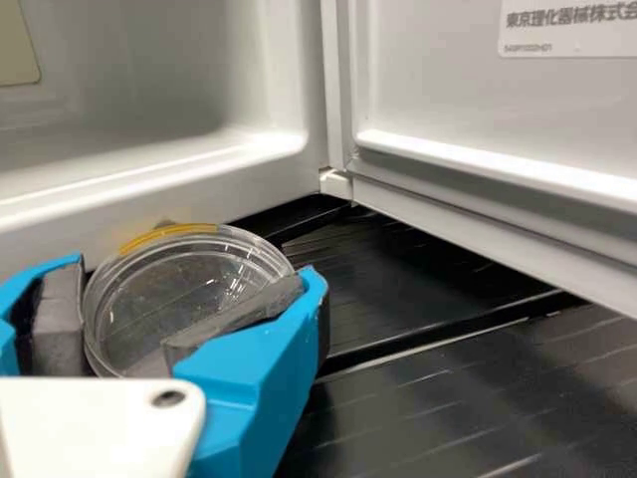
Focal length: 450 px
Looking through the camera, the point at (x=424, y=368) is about 0.20 m away.
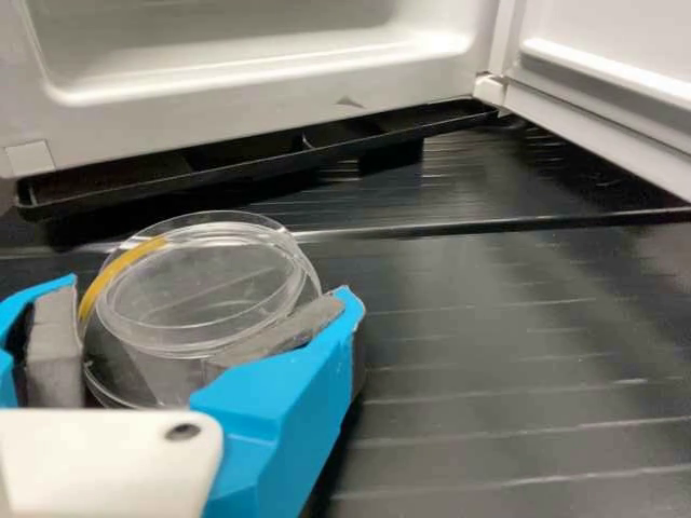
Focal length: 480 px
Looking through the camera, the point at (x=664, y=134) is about 0.23 m away.
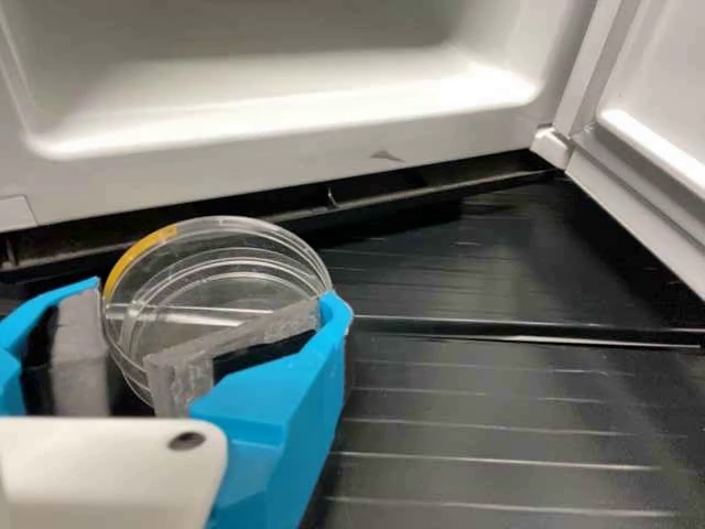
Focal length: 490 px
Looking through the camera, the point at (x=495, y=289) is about 0.28 m away.
